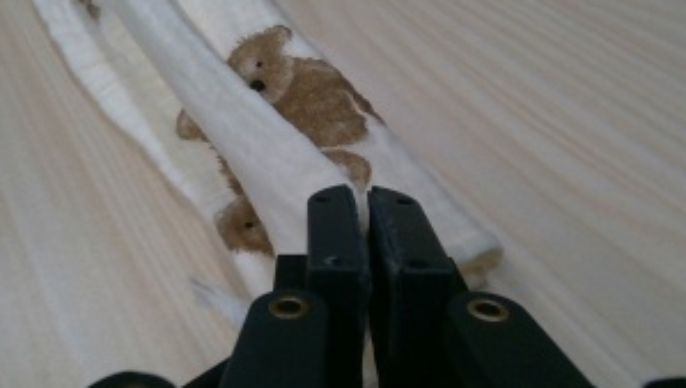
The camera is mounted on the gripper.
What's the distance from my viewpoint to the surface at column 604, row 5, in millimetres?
210 mm
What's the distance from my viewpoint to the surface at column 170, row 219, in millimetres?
157 mm
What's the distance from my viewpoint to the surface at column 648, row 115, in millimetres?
177 mm
